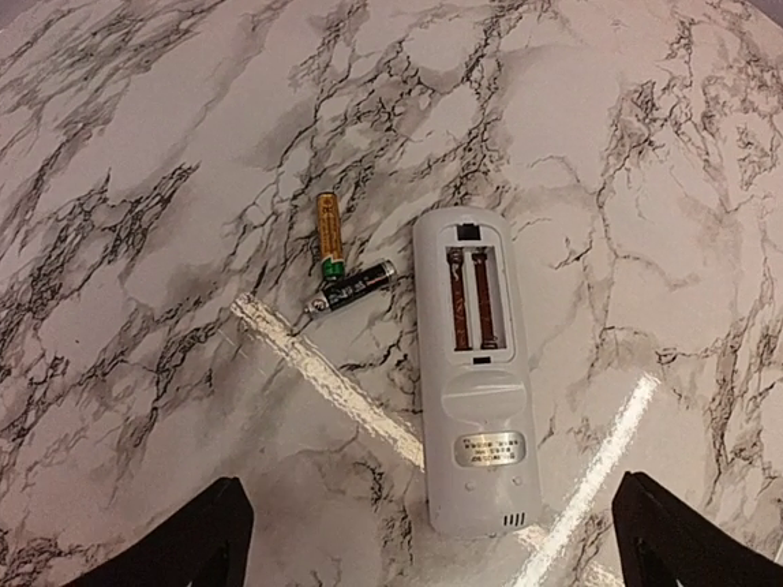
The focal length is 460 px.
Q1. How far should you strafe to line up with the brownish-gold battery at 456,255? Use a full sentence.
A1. The horizontal offset in the image from the tool tip to the brownish-gold battery at 456,255 is 1.1cm right.

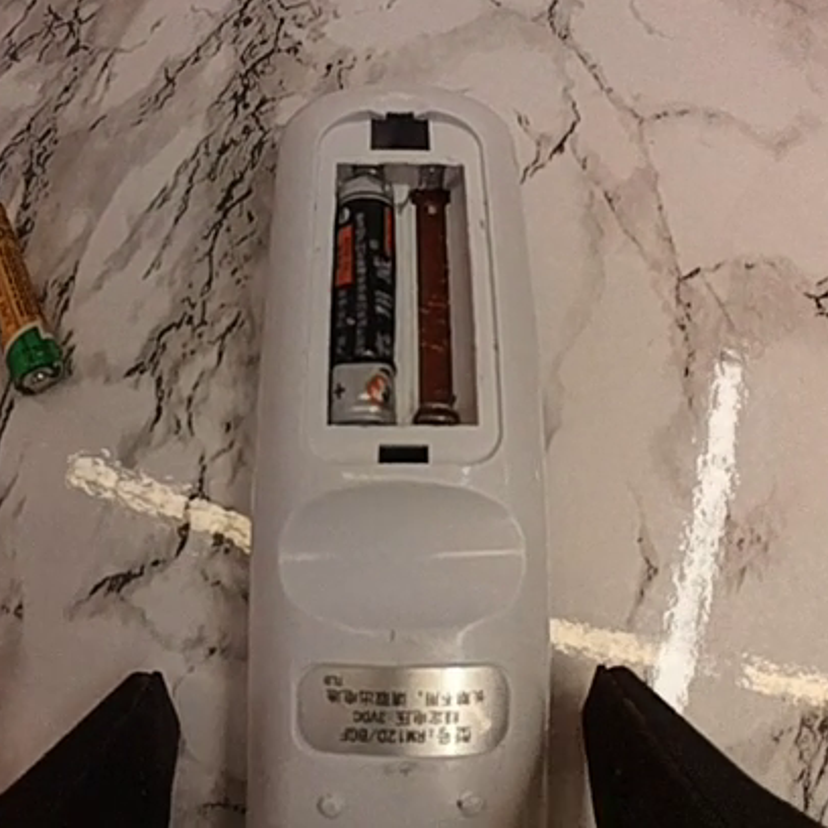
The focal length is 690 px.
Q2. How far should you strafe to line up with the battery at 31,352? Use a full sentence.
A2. The horizontal offset in the image from the tool tip to the battery at 31,352 is 6.2cm left.

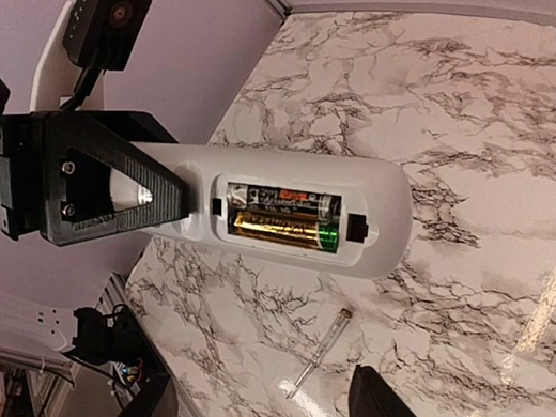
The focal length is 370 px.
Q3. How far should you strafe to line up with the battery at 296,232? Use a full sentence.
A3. The horizontal offset in the image from the tool tip to the battery at 296,232 is 1.3cm right.

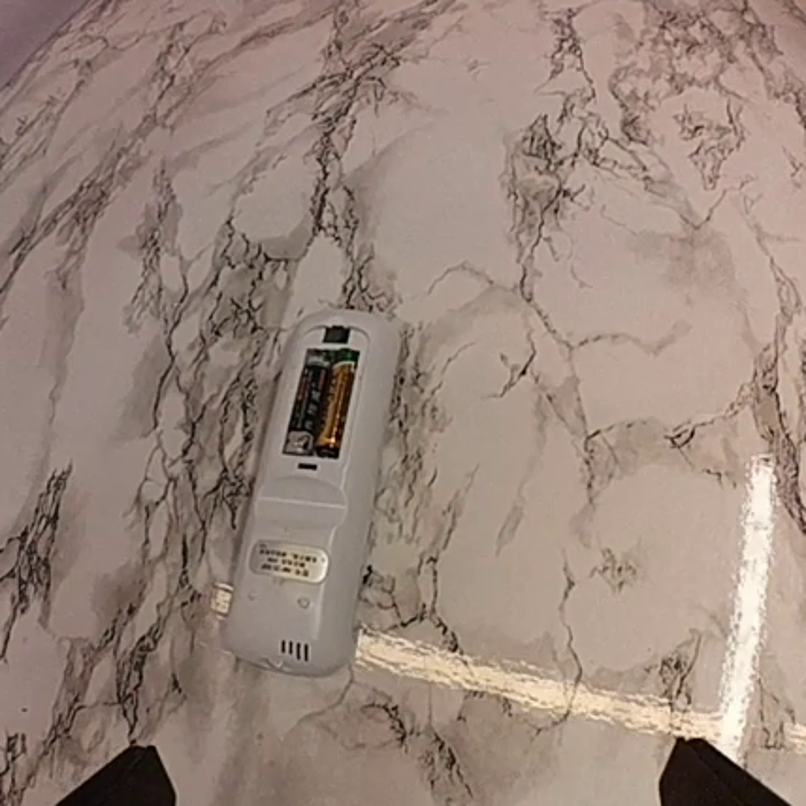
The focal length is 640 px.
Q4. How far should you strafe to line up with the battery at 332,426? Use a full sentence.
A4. The horizontal offset in the image from the tool tip to the battery at 332,426 is 3.0cm left.

